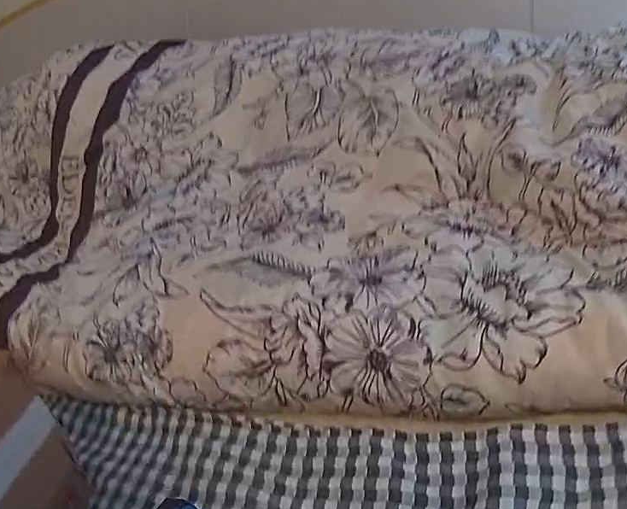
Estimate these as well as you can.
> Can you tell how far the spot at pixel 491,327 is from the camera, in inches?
15.2 in
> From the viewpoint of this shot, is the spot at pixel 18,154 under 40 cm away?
no
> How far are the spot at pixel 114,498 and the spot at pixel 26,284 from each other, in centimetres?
33.7 cm
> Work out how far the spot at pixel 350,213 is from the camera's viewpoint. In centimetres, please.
55.3 cm
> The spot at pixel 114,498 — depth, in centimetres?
39.8 cm
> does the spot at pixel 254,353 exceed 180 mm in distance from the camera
yes
